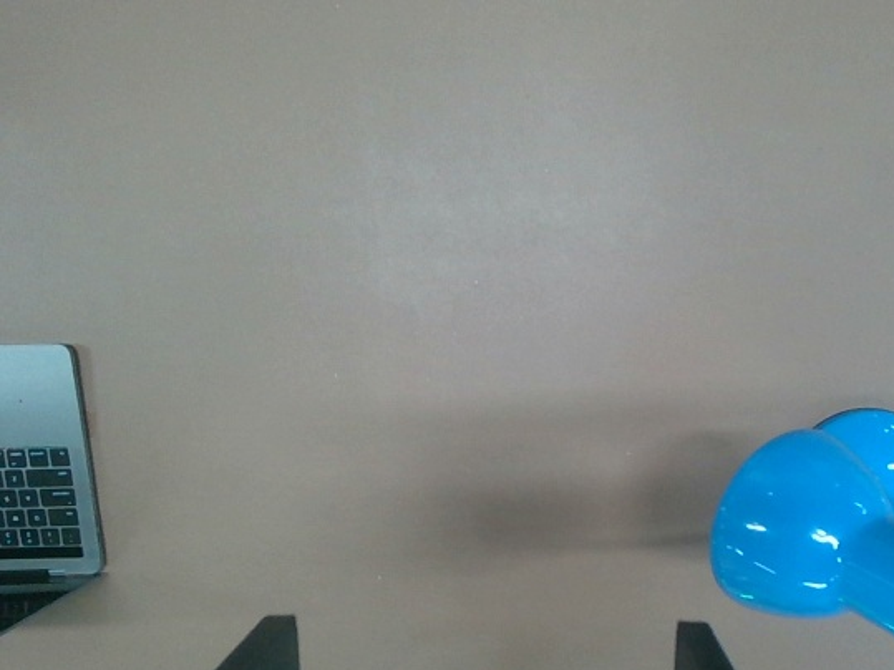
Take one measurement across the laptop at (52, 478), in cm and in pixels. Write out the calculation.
Physical span: about 23.5 cm
Opposite edges: (52, 345), (52, 601)
Span in pixels = 601 - 345 = 256 px
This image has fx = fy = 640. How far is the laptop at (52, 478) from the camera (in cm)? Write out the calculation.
Distance from the camera = focal length * physical span / span in pixels = 640 * 23.5 / 256 = 58.8 cm
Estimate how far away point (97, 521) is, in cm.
57.7
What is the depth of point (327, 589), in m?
0.596
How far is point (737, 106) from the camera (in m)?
0.532
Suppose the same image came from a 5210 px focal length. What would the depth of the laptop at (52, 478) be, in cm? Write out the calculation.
Distance from the camera = focal length * physical span / span in pixels = 5210 * 23.5 / 256 = 478.3 cm
